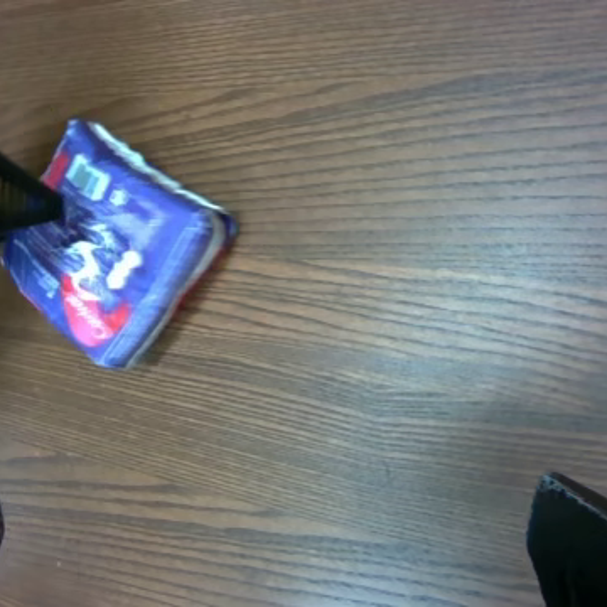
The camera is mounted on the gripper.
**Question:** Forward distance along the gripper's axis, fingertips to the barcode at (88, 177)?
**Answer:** I'd say 287 mm.

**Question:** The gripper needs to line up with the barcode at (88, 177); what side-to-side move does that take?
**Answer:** 115 mm left.

